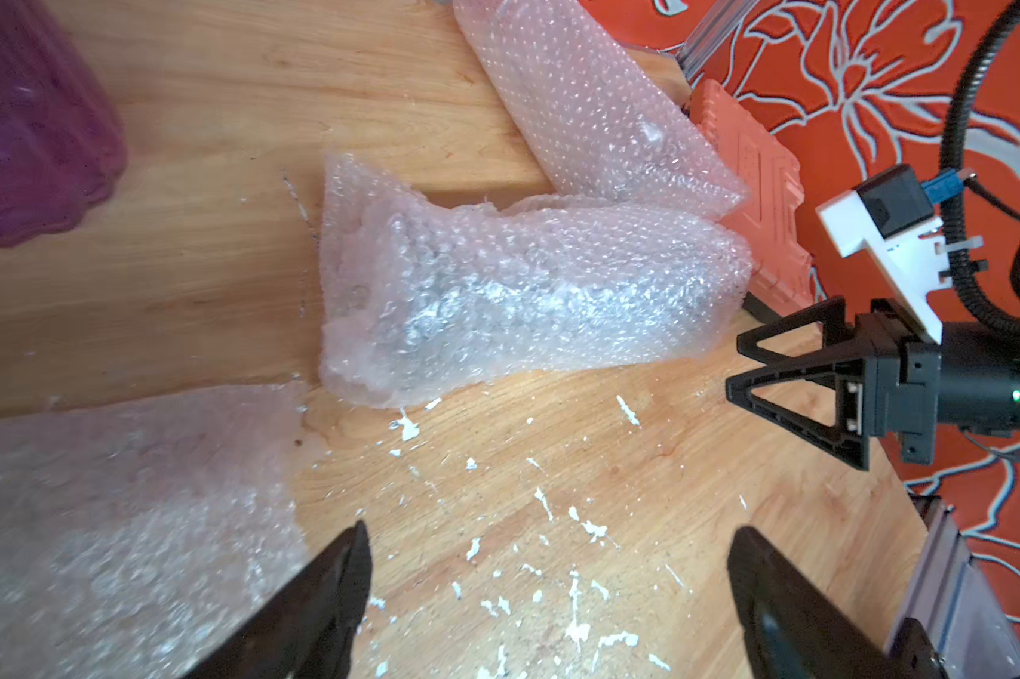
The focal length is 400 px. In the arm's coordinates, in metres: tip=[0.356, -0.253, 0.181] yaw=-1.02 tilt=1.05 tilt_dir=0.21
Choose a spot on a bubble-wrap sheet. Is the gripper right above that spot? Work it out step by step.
Bubble-wrap sheet: pixel (616, 146)
Where the gripper would land: (407, 548)
Offset right in the image ≈ 0.095 m
Offset up in the image ≈ 0.254 m
Image right, in the arm's axes = (cos(yaw), sin(yaw)) = (cos(-1.02), sin(-1.02)) = (0.523, -0.852)
Image up, in the arm's axes = (-sin(yaw), cos(yaw)) = (0.852, 0.523)
Move = offset right * image right + offset up * image up = 0.095 * (0.523, -0.852) + 0.254 * (0.852, 0.523) = (0.266, 0.052) m
New position = tip + move = (0.356, -0.253) + (0.266, 0.052) = (0.622, -0.201) m
Distance to move = sqrt(0.266^2 + 0.052^2) = 0.271 m
Lined up (within 0.02 m)? 0.271 >= 0.02, so no
